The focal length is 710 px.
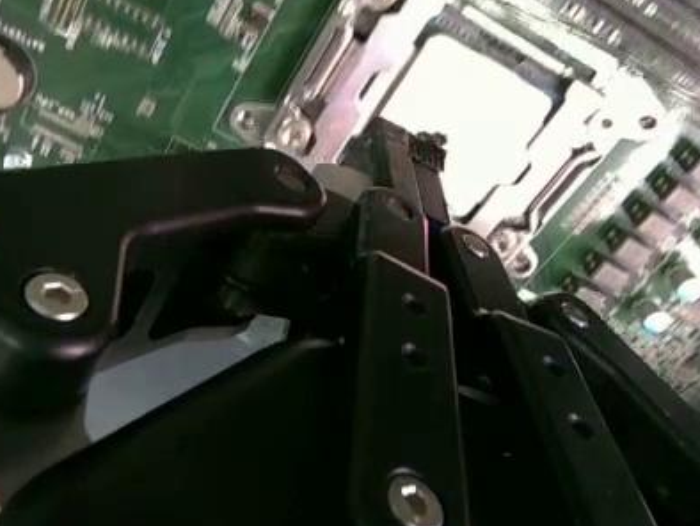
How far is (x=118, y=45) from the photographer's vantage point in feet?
0.595

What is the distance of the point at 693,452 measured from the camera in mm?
97

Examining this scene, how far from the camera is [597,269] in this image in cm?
21.1

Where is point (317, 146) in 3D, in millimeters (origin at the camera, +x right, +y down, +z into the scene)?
(-9, -32, 188)

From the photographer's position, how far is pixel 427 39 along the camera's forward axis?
0.561 ft

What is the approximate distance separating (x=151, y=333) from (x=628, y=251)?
0.502 ft

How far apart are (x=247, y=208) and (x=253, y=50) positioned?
9.5 cm

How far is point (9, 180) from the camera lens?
0.266ft

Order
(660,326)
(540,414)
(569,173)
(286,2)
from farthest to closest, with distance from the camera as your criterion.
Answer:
(660,326)
(569,173)
(286,2)
(540,414)

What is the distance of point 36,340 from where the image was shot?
0.066 m

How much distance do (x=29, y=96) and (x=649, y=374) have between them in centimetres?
16.9

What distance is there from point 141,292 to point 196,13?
0.352 feet

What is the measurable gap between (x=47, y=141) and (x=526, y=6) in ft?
0.451

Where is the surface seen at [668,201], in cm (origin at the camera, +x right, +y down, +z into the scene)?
(8.9, -1.7, 19.6)

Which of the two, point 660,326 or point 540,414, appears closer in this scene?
point 540,414

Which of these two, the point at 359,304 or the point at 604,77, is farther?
the point at 604,77

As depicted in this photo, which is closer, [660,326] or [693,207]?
[693,207]

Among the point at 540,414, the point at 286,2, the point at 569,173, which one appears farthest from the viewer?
the point at 569,173

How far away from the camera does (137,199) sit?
0.294 feet

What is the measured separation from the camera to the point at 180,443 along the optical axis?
0.228ft

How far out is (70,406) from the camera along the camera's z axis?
7.4 centimetres

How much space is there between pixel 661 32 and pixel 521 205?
58mm

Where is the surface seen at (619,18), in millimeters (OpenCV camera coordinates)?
(68, -61, 172)
